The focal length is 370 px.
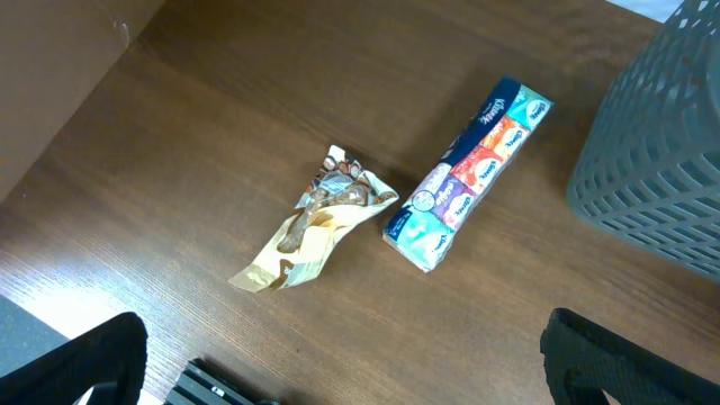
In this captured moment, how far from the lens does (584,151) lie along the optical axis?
47.9 cm

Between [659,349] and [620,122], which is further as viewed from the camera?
[659,349]

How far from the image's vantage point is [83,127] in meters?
0.53

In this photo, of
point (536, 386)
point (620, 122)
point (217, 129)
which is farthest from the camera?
point (217, 129)

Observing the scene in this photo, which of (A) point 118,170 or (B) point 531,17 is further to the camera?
(B) point 531,17

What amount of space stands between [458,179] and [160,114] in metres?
0.43

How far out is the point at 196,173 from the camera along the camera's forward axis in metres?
0.51

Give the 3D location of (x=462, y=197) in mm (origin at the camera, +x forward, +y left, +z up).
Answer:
(429, -119, 7)

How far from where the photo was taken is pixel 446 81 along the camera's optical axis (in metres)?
0.54

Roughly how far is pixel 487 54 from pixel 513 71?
4.6cm

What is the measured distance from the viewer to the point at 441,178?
0.43 m

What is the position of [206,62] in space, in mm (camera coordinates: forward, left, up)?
(552, 235, 215)

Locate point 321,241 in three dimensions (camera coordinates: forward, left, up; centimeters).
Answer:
(43.2, 4.7, -4.4)

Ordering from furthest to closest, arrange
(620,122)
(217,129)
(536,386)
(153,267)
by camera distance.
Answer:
(217,129) > (153,267) > (536,386) > (620,122)

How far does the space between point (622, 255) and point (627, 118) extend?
0.642ft

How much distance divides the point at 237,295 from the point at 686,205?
18.62 inches

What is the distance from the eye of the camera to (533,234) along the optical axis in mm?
476

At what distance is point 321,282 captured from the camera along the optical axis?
46.6 centimetres

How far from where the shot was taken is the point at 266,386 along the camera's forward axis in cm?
43.6

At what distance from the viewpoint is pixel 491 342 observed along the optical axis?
0.44 m

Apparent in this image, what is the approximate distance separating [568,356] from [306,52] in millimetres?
552

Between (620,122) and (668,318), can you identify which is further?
(668,318)

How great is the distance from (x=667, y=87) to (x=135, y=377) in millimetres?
407
